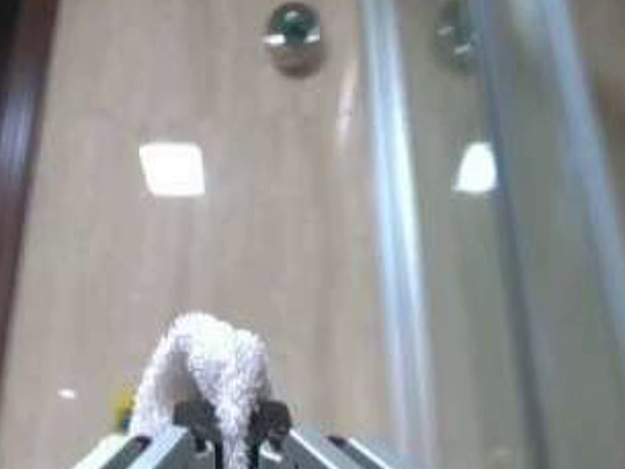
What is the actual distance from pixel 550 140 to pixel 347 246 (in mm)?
510

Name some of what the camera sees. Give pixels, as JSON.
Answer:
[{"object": "towel", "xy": [212, 367]}]

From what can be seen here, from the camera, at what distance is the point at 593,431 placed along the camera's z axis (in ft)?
1.322

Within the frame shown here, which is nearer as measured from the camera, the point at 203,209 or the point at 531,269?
the point at 531,269

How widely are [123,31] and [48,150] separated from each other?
0.208 metres

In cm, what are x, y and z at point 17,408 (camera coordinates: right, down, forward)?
(-39.5, 17.6, 84.4)

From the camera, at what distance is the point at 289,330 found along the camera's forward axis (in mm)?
909

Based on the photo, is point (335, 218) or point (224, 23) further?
point (224, 23)

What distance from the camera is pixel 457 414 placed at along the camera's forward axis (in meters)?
0.864

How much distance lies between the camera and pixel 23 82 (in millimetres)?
1019

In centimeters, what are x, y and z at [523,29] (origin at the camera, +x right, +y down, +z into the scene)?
(14.8, -11.1, 50.8)

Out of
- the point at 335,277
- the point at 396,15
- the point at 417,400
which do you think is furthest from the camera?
the point at 396,15

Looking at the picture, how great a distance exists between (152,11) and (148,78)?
0.109 meters

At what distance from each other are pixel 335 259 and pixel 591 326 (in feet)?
1.812

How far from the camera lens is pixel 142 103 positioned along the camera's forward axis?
1.032 metres

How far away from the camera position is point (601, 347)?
407mm

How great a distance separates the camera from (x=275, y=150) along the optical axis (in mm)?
1012

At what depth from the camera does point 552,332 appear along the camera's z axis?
0.435 m
